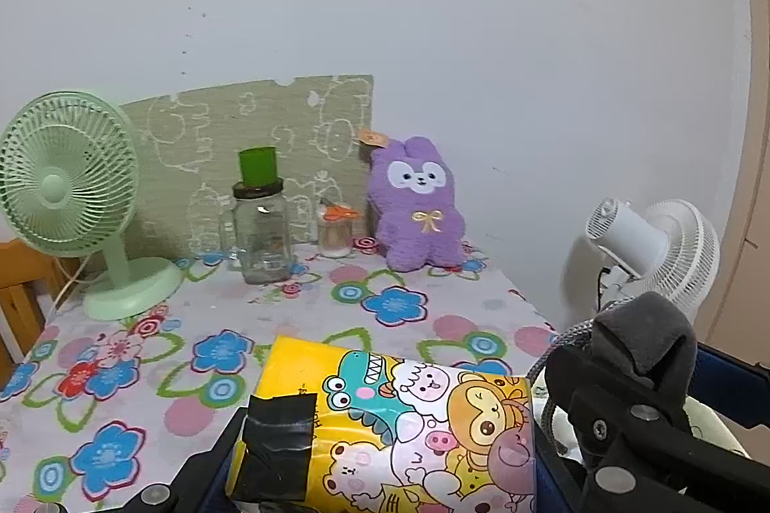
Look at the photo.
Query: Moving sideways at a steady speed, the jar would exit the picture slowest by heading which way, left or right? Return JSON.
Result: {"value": "right"}
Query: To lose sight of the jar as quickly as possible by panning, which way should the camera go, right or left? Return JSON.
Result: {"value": "right"}
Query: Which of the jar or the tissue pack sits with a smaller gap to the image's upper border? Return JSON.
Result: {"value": "the jar"}
